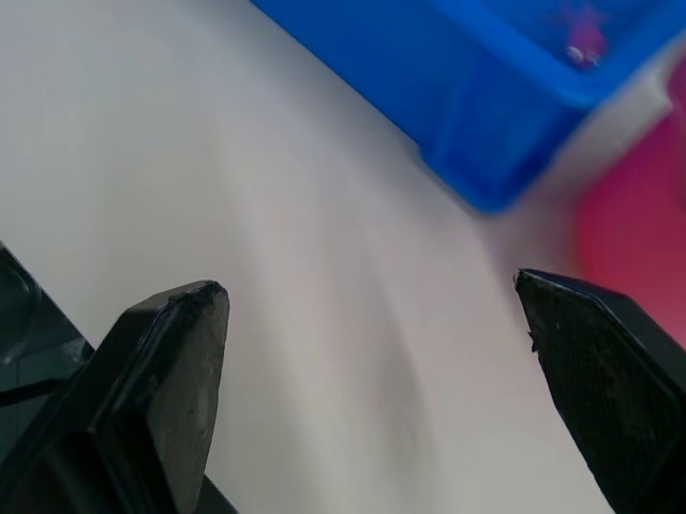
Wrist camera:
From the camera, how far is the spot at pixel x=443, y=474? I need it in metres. 0.16 metres
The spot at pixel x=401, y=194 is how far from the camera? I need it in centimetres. 21 centimetres
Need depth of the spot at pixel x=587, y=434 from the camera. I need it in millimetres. 72 millimetres
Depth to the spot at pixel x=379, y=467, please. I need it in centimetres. 16 centimetres
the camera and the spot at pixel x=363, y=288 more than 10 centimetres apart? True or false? True
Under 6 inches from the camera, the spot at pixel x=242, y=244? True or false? False
